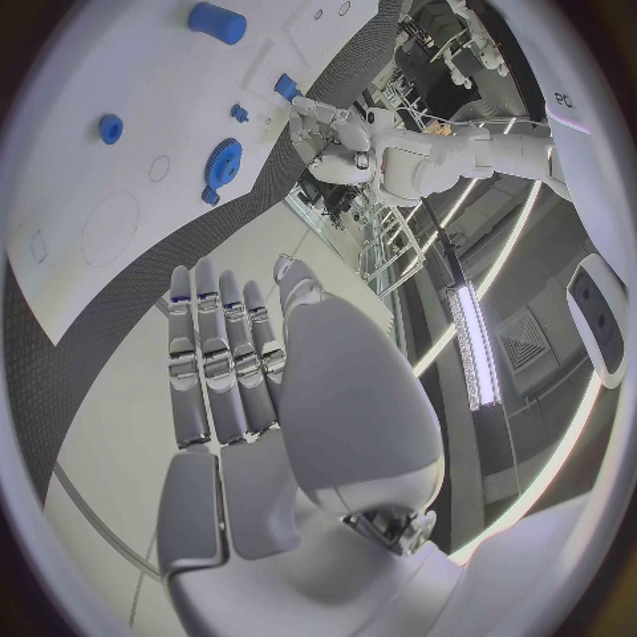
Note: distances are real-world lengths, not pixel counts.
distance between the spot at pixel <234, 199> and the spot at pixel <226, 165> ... 15 centimetres
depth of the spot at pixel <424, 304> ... 230 centimetres
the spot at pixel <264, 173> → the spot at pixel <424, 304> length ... 260 centimetres
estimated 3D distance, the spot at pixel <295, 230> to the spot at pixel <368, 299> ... 76 centimetres
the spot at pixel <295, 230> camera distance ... 129 centimetres
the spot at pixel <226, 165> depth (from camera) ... 18 centimetres
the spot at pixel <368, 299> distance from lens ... 149 centimetres
